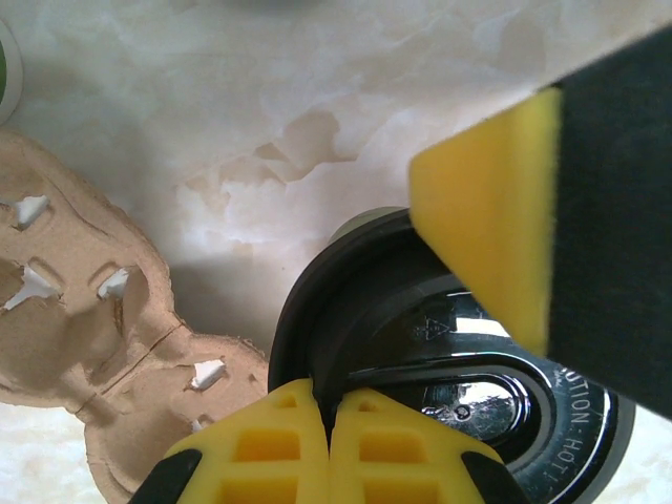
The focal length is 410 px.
**Distance between the spot at column 200, row 358 and the black lid at column 452, row 356 please
Measure in centimetres.**
14.2

**dist the spot at column 441, row 266 to the spot at column 285, row 56? Measure in centimetres.**
13.8

**Which of the spot at column 200, row 358 and the black lid at column 452, row 356 is at the greater distance from the camera?**
spot at column 200, row 358

**How far is the spot at column 255, row 100 from me, looking through this camera? Measure in centimetres.**
18.5

**Ranking the spot at column 238, row 71 and the spot at column 441, row 266 by distance from the camera, which comes out farther?**
spot at column 238, row 71

**Where along the depth axis is the spot at column 144, row 108, counting from the camera? Measure in centimetres.**
18.5

**Depth of the spot at column 285, row 56 from the viewer? Measure in centimetres.**
18.0

